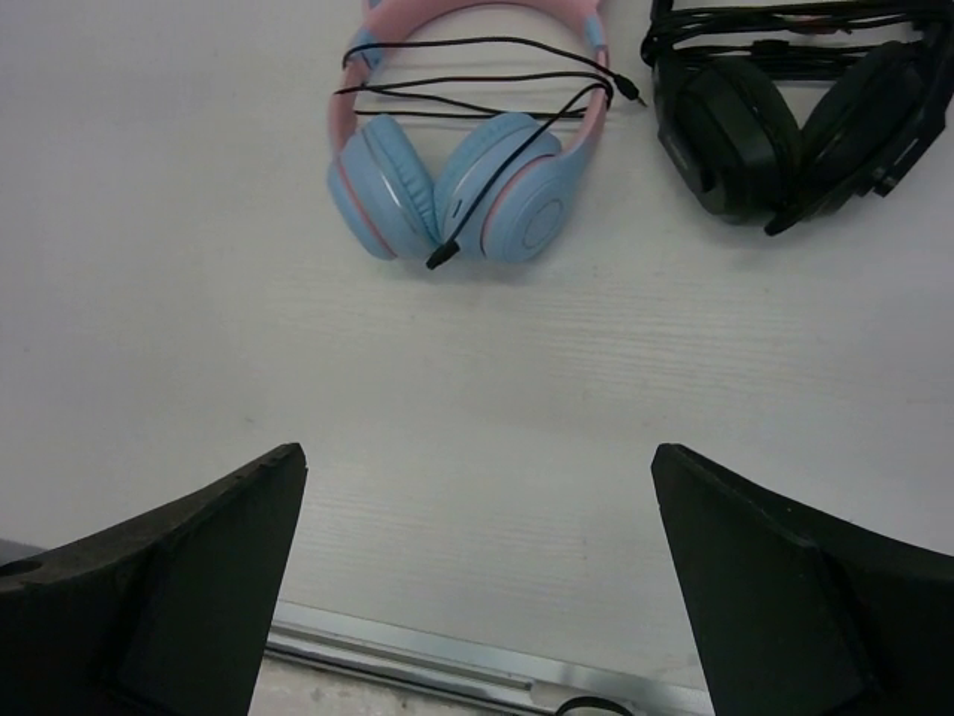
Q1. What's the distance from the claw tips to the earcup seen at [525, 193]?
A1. 0.199 m

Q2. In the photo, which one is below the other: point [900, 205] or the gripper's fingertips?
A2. the gripper's fingertips

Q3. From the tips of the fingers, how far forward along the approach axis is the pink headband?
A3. 0.352 m

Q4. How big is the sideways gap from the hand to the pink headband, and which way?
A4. left by 0.057 m

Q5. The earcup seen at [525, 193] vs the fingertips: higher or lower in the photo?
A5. higher

